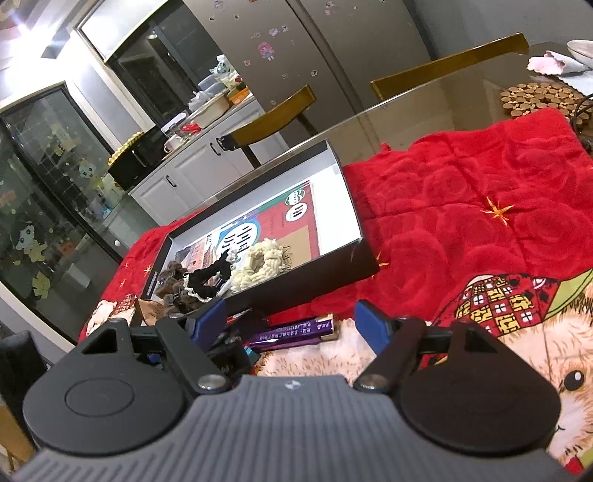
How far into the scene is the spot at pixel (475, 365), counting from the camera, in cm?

Depth: 5.5cm.

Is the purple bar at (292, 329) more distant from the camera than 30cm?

No

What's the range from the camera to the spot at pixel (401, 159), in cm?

About 28.9cm.

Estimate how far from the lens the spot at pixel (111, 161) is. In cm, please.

Estimated at 186.7cm.

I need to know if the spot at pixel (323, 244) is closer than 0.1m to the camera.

No

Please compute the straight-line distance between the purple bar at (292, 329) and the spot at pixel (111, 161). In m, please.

Close to 2.335m.

